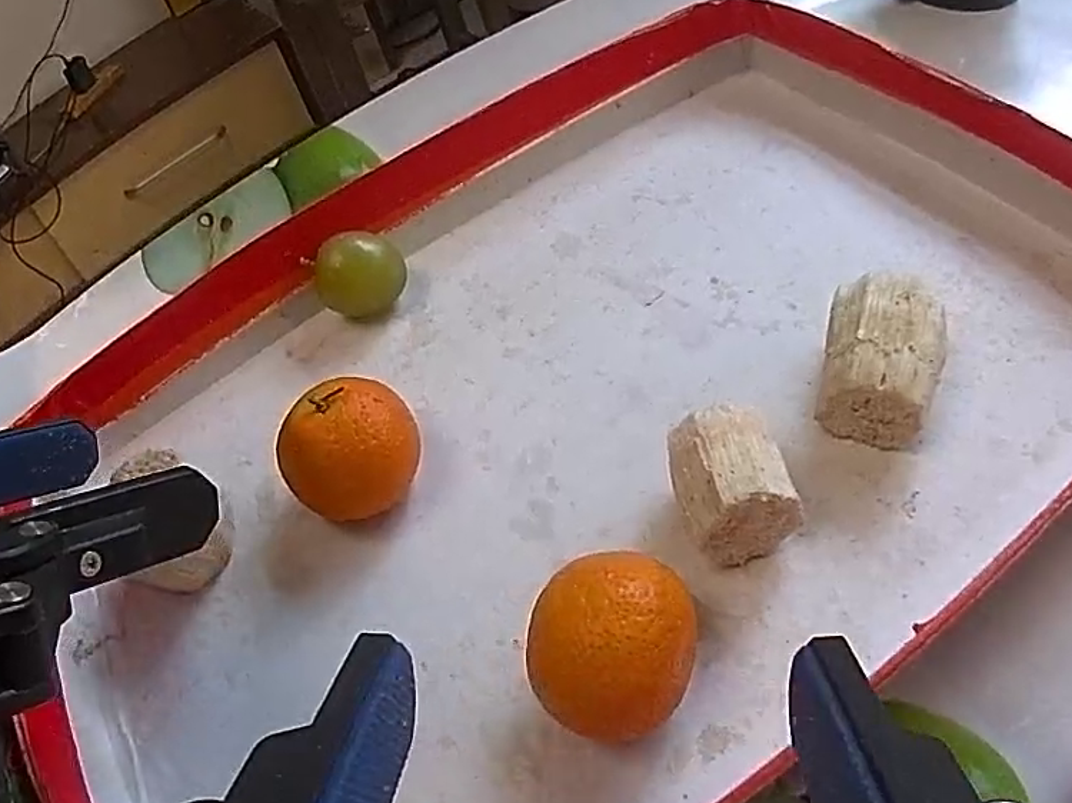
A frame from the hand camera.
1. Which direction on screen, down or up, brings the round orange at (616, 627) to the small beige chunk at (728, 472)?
up
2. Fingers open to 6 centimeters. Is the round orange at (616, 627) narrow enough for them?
yes
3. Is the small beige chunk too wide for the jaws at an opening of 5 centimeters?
no
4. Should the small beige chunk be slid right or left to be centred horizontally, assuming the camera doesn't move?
left
